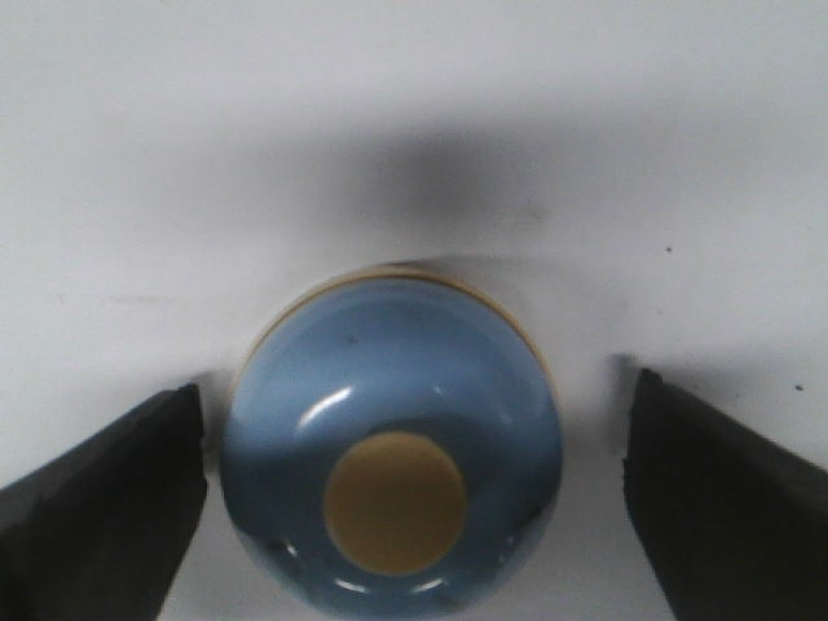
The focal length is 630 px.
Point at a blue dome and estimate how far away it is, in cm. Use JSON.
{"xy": [390, 441], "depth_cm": 9.0}
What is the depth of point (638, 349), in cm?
13.3
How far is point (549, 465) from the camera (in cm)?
10.2
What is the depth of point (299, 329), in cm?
10.4
